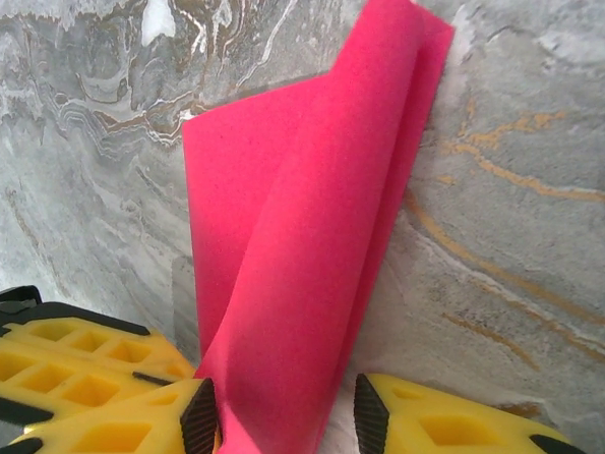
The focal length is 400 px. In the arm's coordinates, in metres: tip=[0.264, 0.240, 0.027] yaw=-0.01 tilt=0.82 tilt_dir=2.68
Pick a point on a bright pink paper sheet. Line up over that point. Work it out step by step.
Bright pink paper sheet: pixel (298, 168)
Where the gripper would land: (285, 395)
Offset right in the image: about 0.010 m
Offset up in the image: about 0.052 m
Image right, in the arm's axes = (cos(yaw), sin(yaw)) = (cos(-0.01), sin(-0.01)) = (1.000, -0.010)
Image up, in the arm's axes = (-sin(yaw), cos(yaw)) = (0.010, 1.000)
Move = offset right * image right + offset up * image up = 0.010 * (1.000, -0.010) + 0.052 * (0.010, 1.000) = (0.011, 0.052) m
Target = tip + move = (0.264, 0.240) + (0.011, 0.052) = (0.275, 0.292) m
Length of the move = sqrt(0.011^2 + 0.052^2) = 0.053 m
Lined up to begin with (within 0.02 m)? 0.053 >= 0.02, so no
